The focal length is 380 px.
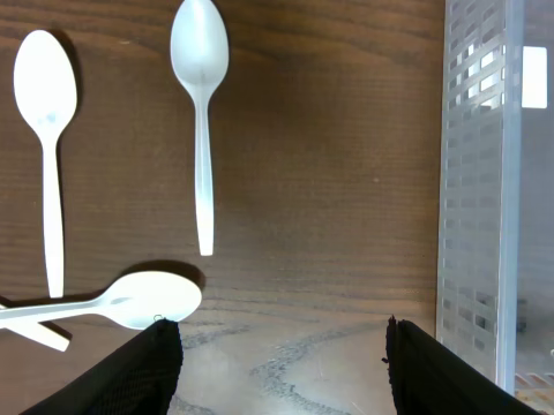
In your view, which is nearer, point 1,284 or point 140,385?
point 140,385

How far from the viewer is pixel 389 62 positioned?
265 mm

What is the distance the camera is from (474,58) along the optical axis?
225 mm

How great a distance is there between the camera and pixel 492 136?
0.661 ft

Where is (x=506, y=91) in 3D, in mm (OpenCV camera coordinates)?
(113, -57, 183)

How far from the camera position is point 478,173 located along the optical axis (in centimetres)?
21.5

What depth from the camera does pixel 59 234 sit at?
0.800ft

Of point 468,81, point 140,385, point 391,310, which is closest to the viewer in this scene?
point 140,385

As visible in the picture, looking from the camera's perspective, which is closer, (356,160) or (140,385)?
(140,385)

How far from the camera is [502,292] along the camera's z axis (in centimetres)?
18.1

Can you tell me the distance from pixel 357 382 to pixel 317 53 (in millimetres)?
231

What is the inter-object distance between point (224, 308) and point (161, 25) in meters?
0.195

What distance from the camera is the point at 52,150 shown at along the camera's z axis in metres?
0.242

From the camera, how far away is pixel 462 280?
0.230 meters

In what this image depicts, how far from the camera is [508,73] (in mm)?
182

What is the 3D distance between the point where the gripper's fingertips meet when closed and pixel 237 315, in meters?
0.165

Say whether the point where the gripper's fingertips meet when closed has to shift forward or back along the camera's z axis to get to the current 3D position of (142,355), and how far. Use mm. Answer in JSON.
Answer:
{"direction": "back", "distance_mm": 21}

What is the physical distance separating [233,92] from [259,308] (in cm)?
14.8

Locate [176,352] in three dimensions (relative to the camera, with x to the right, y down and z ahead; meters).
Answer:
(-0.026, 0.038, 0.097)

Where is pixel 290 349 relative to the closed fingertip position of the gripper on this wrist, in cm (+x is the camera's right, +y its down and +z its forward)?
(0.9, 6.4, 16.0)

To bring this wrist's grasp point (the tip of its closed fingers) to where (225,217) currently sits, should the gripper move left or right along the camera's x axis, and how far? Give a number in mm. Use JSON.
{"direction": "left", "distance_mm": 34}

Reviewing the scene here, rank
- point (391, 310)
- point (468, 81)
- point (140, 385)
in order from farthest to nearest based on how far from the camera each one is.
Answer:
point (391, 310) > point (468, 81) > point (140, 385)

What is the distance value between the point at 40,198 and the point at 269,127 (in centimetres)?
15.7

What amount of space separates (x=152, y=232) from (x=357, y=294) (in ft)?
0.477

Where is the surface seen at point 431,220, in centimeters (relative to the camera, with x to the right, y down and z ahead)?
(11.0, 0.9, 26.5)

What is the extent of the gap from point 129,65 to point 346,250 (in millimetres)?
193
